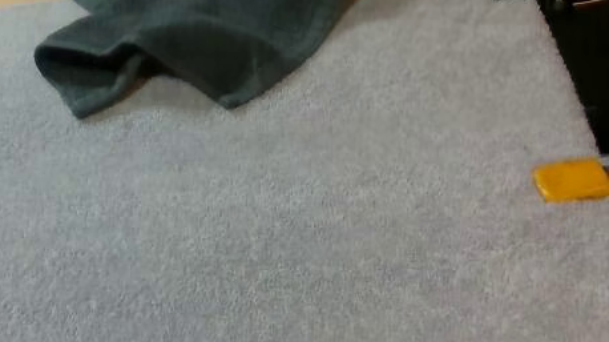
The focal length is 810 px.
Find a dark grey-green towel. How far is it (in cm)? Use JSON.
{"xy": [220, 13], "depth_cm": 57.2}
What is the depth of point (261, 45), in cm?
55.7
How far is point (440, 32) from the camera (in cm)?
55.6
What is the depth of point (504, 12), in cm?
56.1
